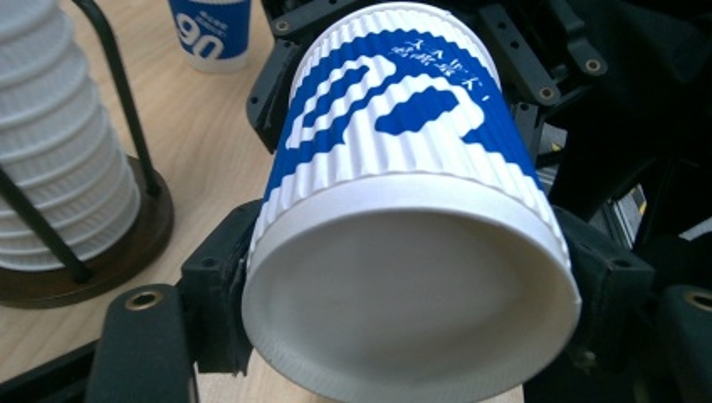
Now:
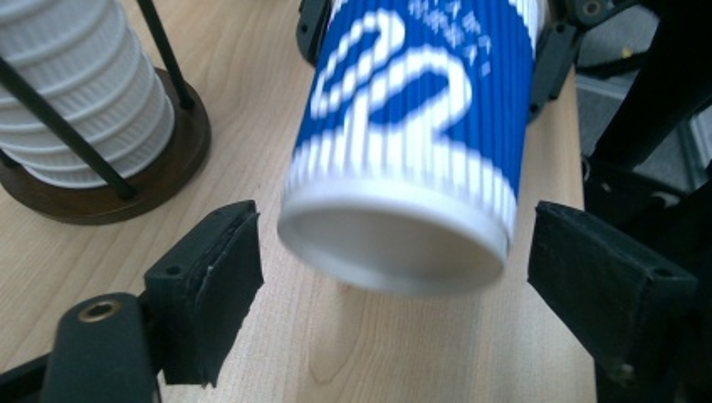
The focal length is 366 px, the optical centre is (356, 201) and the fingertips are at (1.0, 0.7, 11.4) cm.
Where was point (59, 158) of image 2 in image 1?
[19, 242]
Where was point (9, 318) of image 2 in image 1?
out of view
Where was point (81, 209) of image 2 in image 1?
[29, 292]
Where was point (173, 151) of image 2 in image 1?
[135, 235]
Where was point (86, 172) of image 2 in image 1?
[43, 255]
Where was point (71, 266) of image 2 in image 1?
[8, 352]
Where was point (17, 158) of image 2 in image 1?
out of view
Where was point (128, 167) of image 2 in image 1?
[87, 250]
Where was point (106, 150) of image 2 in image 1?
[69, 235]
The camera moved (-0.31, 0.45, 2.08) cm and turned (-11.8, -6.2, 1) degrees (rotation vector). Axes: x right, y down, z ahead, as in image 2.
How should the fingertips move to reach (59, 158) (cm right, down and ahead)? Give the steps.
Match in image 1: (19, 242)
Lens distortion: small
Without the rotation = (19, 242) rotated by (11.8, 6.2, -1) degrees = (87, 171)
Disparity in x = 87 - 59 = 28 px
Pixels from centre = 87 - 356 = -269 px
Depth = (focal length * move right - pixels from centre * move ahead) / disparity = (366 * (-0.31) - (-269) * 2.08) / 28 = (-113.46 - (-559.52)) / 28 = 446.06 / 28 = 15.9 cm
Right of the camera ~ -13.1 cm
Down from the camera ~ -1.9 cm
From the fingertips = (right, down, depth) - fingertips = (-13.1, -1.9, 15.9) - (1.0, 0.7, 11.4) = (-14.1, -2.6, 4.5) cm
Between the fingers? no
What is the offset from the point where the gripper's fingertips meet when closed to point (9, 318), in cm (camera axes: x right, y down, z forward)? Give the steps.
Match in image 1: out of view, so can't triangulate
Depth by eye ~ 16.4 cm
Right of the camera ~ -15.7 cm
Down from the camera ~ 5.3 cm
From the fingertips = (right, down, depth) - fingertips = (-15.7, 5.3, 16.4) - (1.0, 0.7, 11.4) = (-16.7, 4.6, 5.0) cm
Between the fingers? no
